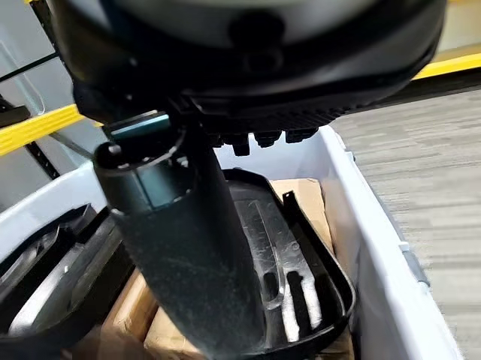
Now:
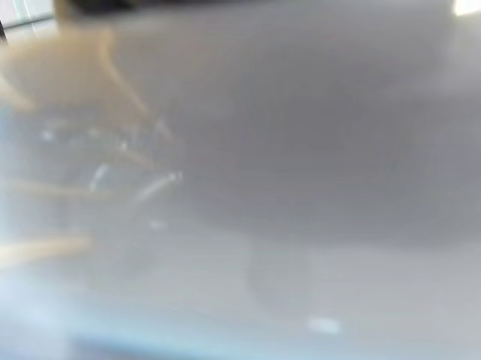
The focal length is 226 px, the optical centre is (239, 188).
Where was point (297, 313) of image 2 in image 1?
out of view
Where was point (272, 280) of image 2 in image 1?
out of view
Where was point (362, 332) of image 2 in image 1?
out of view
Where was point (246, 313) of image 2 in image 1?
out of view
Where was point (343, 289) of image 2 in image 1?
out of view
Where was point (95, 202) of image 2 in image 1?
out of view
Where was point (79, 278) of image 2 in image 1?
out of view
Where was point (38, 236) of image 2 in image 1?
out of view
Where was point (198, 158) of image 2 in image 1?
out of view
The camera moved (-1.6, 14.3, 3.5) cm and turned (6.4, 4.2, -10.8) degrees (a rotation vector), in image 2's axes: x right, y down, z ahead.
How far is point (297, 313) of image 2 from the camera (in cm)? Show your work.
Same point in image 1: out of view, so can't triangulate
Estimated depth ≈ 6.9 cm
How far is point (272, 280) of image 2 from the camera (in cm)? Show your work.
Same point in image 1: out of view, so can't triangulate
Estimated depth ≈ 7.4 cm
